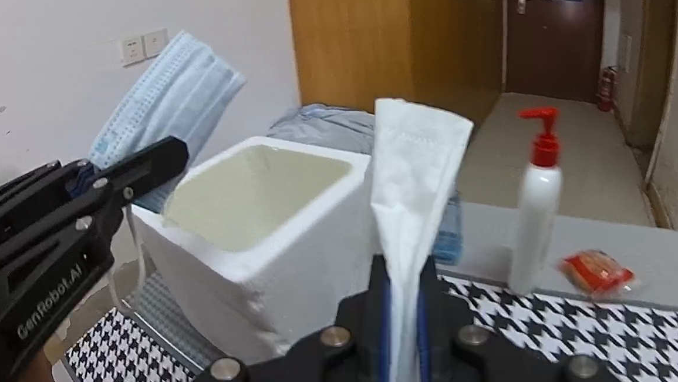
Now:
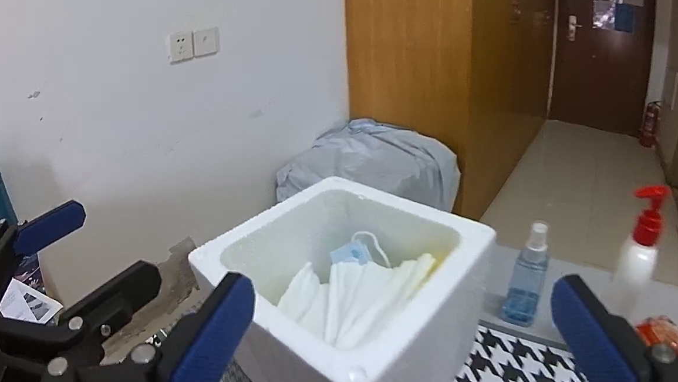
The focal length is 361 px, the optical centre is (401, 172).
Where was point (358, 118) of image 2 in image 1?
[309, 104]
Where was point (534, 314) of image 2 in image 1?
[458, 253]
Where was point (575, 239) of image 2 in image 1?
hidden
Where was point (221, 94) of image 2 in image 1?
hidden
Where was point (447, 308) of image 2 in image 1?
[332, 222]
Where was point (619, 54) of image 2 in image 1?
[570, 23]
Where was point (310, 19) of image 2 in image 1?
[255, 12]
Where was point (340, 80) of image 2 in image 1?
[288, 69]
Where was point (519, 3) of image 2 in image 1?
out of view
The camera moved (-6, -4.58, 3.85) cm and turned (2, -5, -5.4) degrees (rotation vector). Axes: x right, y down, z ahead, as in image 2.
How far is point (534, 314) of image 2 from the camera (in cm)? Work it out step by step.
Match in image 1: (458, 253)
Lens distortion: too large to triangulate
Depth by eye ≈ 37.2 cm
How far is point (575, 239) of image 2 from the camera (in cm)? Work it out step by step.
Match in image 1: hidden, so can't triangulate
Depth by eye ≈ 171.4 cm
